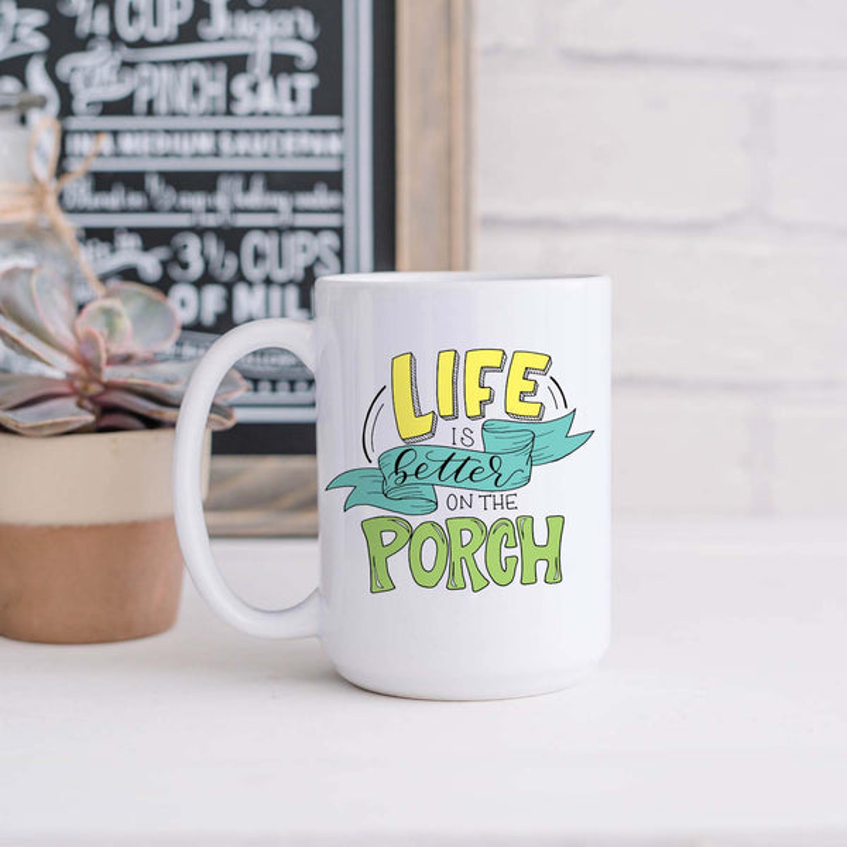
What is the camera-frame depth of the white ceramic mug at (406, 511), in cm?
48.9
